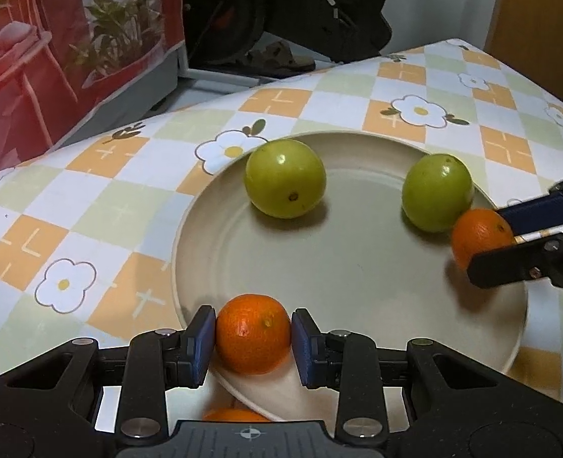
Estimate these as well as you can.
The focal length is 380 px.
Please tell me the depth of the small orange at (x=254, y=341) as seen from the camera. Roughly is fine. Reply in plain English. That's 15 centimeters.
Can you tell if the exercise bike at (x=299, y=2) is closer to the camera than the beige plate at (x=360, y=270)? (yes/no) No.
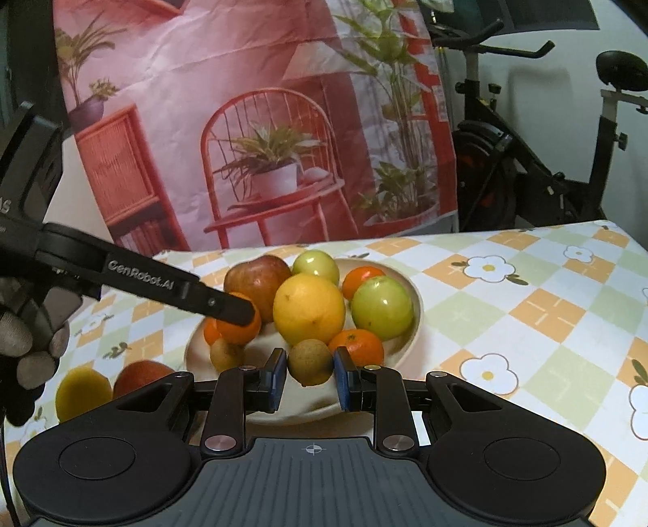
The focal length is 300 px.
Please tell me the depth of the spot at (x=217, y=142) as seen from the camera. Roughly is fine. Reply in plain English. That's 76 centimeters.
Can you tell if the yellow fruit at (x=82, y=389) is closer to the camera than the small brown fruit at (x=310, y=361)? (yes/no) No.
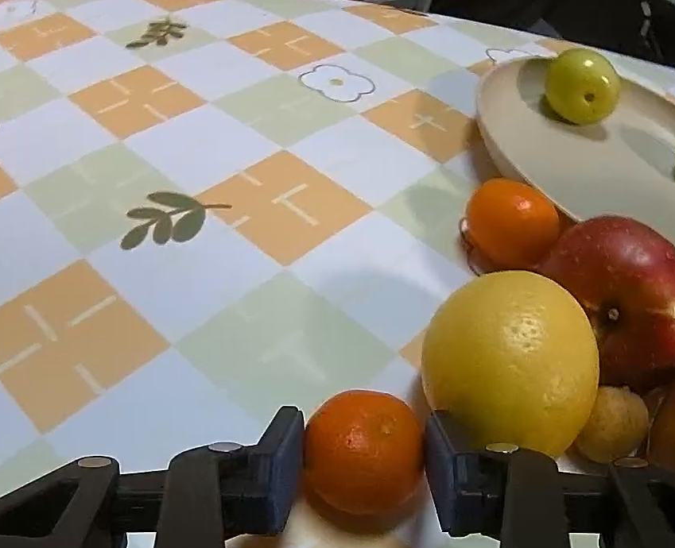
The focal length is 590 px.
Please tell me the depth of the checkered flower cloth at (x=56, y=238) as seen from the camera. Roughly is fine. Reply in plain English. That's 22 centimeters.
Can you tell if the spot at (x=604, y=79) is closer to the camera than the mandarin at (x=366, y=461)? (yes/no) No.
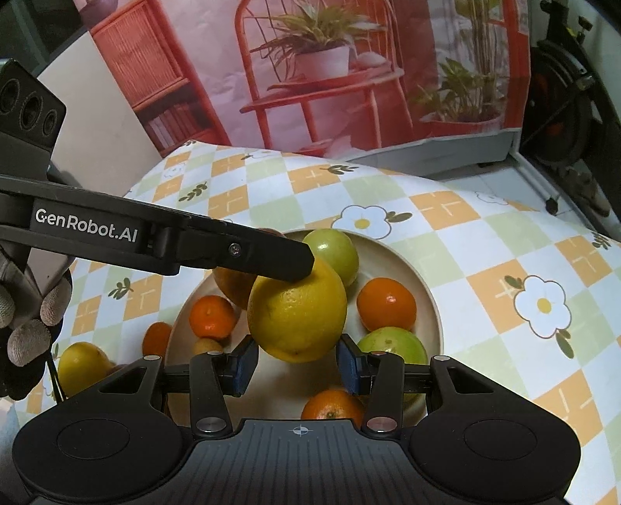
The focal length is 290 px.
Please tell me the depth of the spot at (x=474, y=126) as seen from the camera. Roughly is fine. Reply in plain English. That's 75 centimeters.
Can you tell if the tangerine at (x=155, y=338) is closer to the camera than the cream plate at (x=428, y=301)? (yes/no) No.
